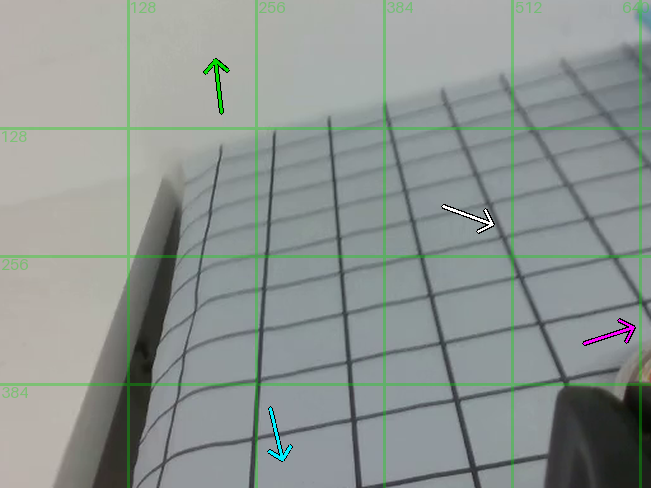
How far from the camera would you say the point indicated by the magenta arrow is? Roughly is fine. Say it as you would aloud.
Three hundred forty-six millimetres.
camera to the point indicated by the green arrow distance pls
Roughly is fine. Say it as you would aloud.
Five hundred seventy-seven millimetres.
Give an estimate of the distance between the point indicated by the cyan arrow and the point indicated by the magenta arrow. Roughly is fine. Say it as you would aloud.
One hundred sixty-five millimetres.
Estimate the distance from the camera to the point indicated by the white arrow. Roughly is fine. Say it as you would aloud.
Four hundred forty-two millimetres.
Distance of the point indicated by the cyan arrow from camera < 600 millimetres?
Yes.
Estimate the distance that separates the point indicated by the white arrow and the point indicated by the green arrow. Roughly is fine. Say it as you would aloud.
Two hundred fifty-six millimetres.
